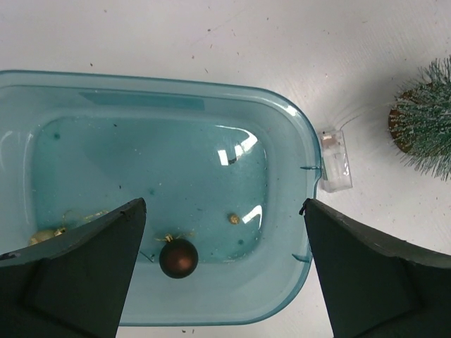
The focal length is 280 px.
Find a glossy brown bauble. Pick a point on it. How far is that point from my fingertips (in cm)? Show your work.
Where the fingertips would meet: pixel (224, 205), depth ≈ 14.9 cm
Glossy brown bauble: pixel (179, 257), depth ≈ 32.4 cm
Ahead = object depth - fingertip depth = 32.4 - 14.9 = 17.5 cm
Right of the fingertips ≈ -5.5 cm
Down from the fingertips ≈ 8.1 cm
Distance = sqrt(ahead^2 + right^2 + down^2) = sqrt(17.5^2 + (-5.5)^2 + 8.1^2) = 20.1 cm
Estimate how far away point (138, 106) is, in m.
0.33
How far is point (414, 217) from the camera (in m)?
0.39
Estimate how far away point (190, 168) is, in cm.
35.3
